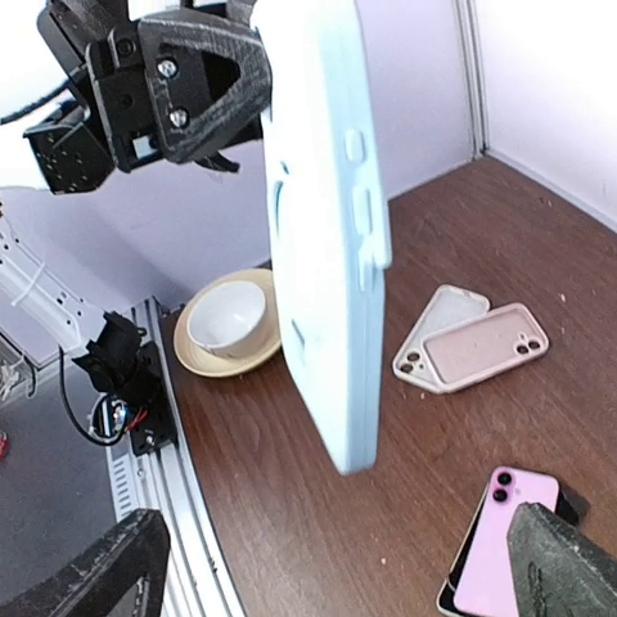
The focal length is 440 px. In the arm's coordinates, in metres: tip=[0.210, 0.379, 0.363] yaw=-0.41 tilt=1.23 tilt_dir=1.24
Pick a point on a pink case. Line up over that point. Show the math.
Pink case: pixel (483, 594)
Going straight down, the gripper lands: below the image
Gap right in the image ≈ 0.055 m
Gap up in the image ≈ 0.019 m
Image right, in the arm's axes = (cos(yaw), sin(yaw)) = (cos(-0.41), sin(-0.41)) = (0.917, -0.399)
Image up, in the arm's axes = (-sin(yaw), cos(yaw)) = (0.399, 0.917)
Move = gap right · image right + gap up · image up = 0.055 · (0.917, -0.399) + 0.019 · (0.399, 0.917) = (0.058, -0.005) m
Target = tip + move = (0.210, 0.379) + (0.058, -0.005) = (0.268, 0.374) m
Length of the move = √(0.058² + (-0.005)²) = 0.058 m
Lined up to begin with (within 0.02 m)? 0.058 ≥ 0.02, so no
